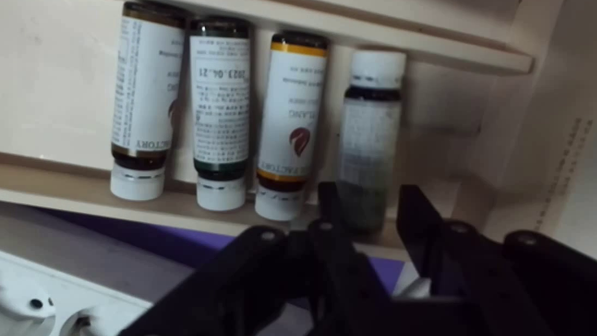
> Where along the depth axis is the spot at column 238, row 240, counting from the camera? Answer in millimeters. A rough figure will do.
118 mm.
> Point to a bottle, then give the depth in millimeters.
column 370, row 125, 161 mm
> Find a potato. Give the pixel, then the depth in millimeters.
No potato in view, so I can't say.
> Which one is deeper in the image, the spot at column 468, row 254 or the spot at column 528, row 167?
The spot at column 528, row 167.
